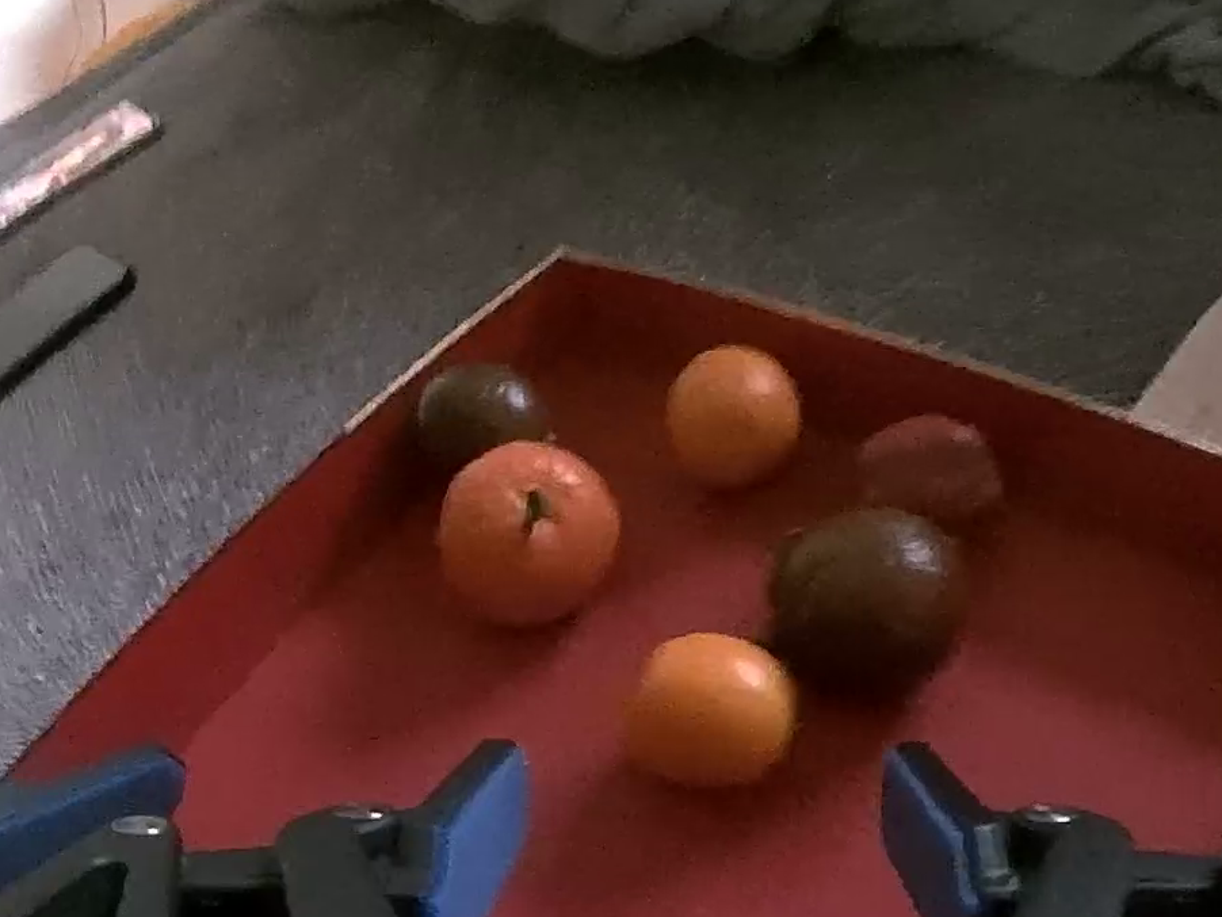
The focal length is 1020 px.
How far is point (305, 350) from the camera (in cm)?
32.1
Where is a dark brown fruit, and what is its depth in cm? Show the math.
Location: (870, 587)
Endpoints: (770, 600), (966, 600)
Span in pixels = 966 - 770 = 196 px
True span ≈ 3.9 cm
Distance = focal length × true span / span in pixels = 1020 × 3.9 / 196 = 20.3 cm
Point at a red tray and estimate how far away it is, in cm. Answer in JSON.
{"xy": [1179, 648], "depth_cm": 20.2}
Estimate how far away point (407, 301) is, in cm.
32.9
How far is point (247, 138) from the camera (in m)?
0.451
